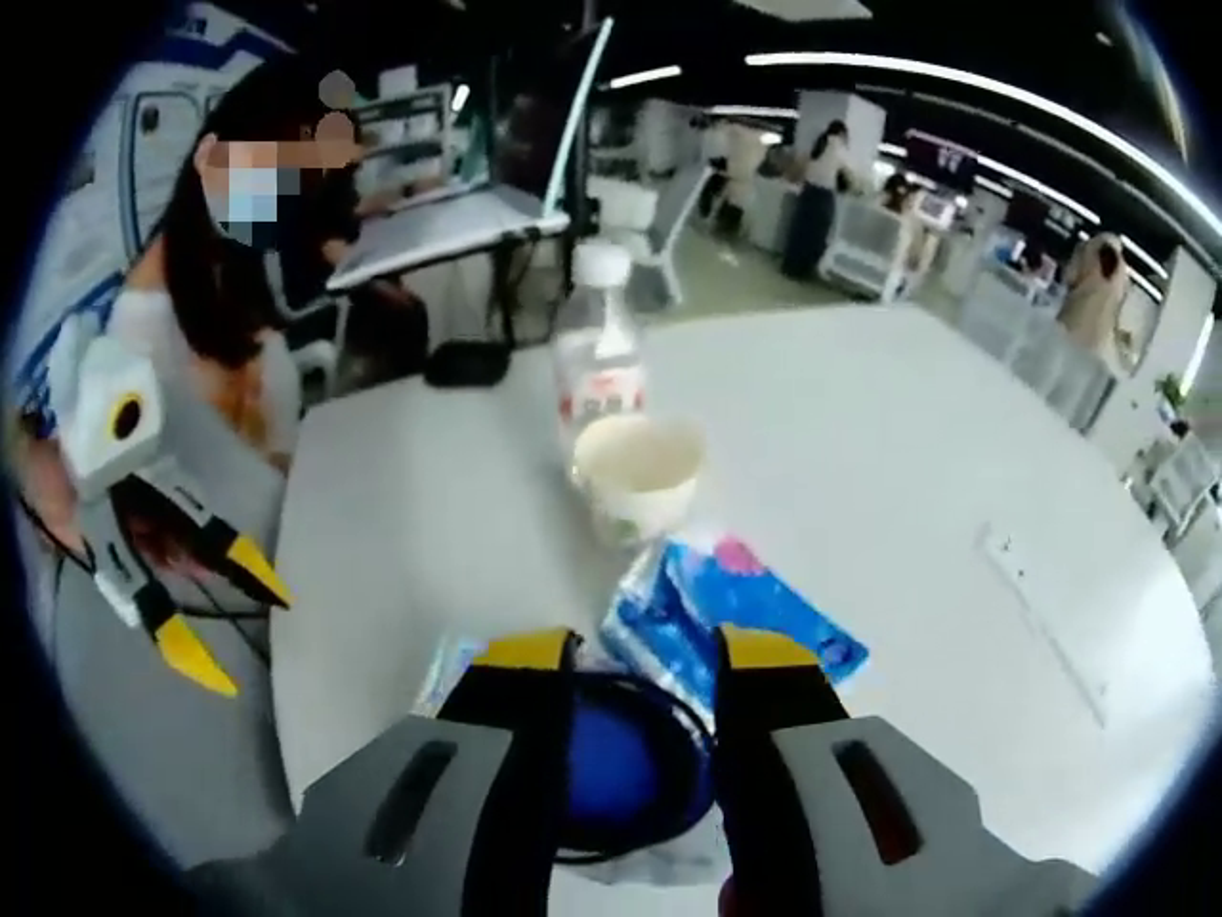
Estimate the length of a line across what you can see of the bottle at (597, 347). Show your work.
Physical size: about 4.8 cm
Endpoints: (554, 352), (638, 344)
Apparent size = sqrt((638 - 554)^2 + (352 - 344)^2) = 84 px
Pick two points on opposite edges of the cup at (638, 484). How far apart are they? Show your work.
Physical size: about 7.5 cm
Endpoints: (638, 415), (638, 543)
Apparent size = 543 - 415 = 128 px
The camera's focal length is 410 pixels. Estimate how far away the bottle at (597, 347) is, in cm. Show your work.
Distance from the camera = focal length * physical size / apparent size = 410 * 4.8 / 84 = 23.4 cm
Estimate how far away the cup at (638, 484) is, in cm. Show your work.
Distance from the camera = focal length * physical size / apparent size = 410 * 7.5 / 128 = 24.0 cm
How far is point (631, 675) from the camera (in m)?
0.185
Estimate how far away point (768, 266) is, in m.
3.035
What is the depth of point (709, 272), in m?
2.743
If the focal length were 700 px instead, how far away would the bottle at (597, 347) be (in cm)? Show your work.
Distance from the camera = focal length * physical size / apparent size = 700 * 4.8 / 84 = 40.0 cm
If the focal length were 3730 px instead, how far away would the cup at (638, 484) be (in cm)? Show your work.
Distance from the camera = focal length * physical size / apparent size = 3730 * 7.5 / 128 = 218.6 cm
